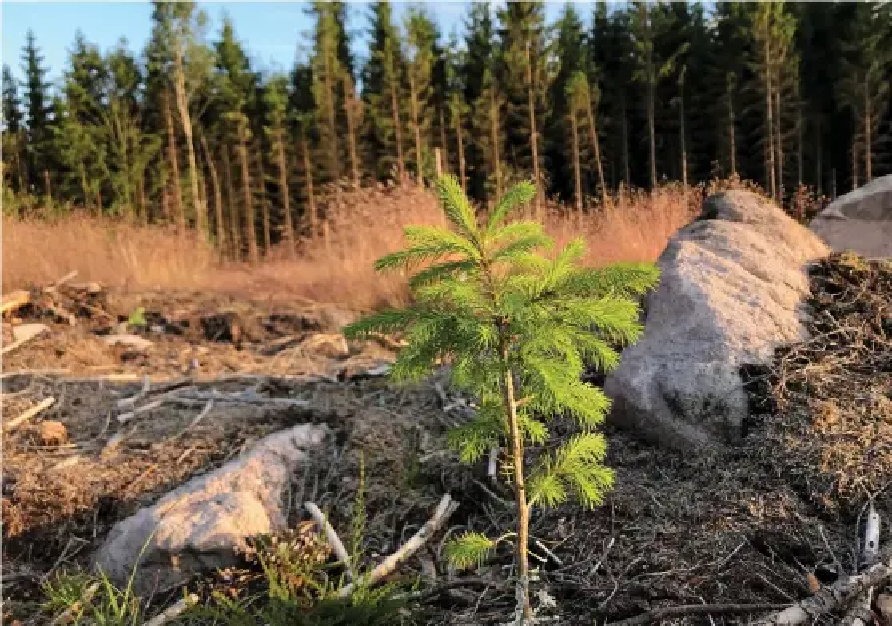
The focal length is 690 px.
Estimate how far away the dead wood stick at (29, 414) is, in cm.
319.1
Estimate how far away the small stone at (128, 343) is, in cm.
503.1
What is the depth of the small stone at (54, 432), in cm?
298.0
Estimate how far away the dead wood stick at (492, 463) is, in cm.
240.2
